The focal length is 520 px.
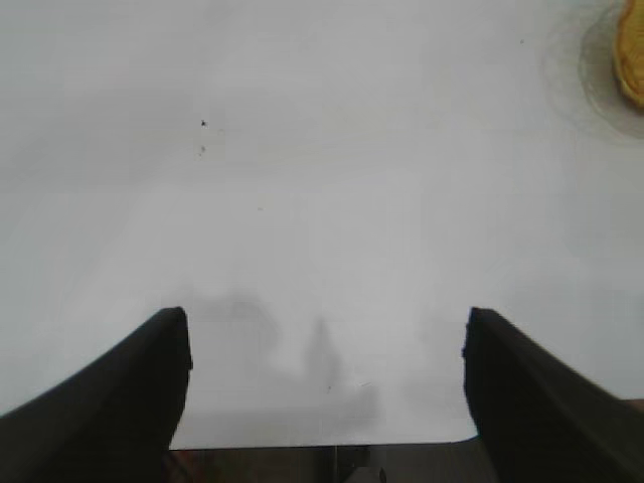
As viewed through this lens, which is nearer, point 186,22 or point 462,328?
point 462,328

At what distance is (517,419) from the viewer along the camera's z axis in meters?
0.095

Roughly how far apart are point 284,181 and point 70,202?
5.87 inches

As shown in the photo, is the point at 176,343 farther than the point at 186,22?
No

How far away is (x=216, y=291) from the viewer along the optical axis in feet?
1.172

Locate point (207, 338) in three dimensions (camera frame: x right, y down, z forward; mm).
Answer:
(-81, 74, 351)

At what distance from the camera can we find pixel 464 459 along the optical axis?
1.123 feet

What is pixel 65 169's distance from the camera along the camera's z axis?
1.214 feet

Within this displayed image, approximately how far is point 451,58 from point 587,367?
0.789 feet

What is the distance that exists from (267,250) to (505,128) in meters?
0.197

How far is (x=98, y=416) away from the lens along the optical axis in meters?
0.079

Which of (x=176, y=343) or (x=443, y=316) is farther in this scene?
(x=443, y=316)

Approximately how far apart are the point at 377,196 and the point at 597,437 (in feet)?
1.006

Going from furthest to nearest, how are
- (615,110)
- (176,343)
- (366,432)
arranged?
(615,110), (366,432), (176,343)

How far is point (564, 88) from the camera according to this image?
39.4 centimetres

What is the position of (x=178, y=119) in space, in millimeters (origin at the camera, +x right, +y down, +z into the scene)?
(-109, -79, 379)

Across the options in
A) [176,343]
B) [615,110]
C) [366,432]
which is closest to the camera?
[176,343]

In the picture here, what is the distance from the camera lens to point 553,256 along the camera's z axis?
36.8cm

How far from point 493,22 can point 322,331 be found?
0.268 metres

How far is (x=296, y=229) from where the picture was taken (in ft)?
1.205

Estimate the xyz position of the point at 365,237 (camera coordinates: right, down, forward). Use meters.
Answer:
(0.026, 0.007, 0.368)

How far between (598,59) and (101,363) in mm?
420

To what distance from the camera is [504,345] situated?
0.100m
